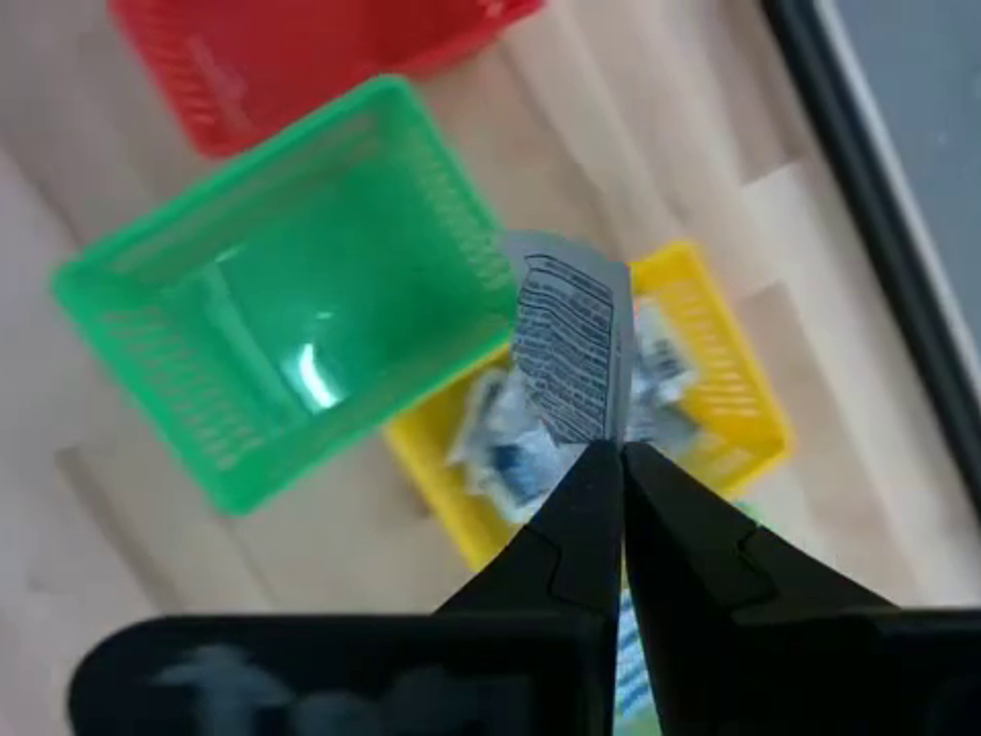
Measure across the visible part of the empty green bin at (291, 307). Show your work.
Physical size: about 15.0 cm
Edges: (135, 400), (471, 185)
Size in the image = sqrt((471 - 135)^2 + (400 - 185)^2) = 399 px
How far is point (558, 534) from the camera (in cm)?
7.4
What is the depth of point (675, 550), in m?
0.08
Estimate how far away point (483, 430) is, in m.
0.30
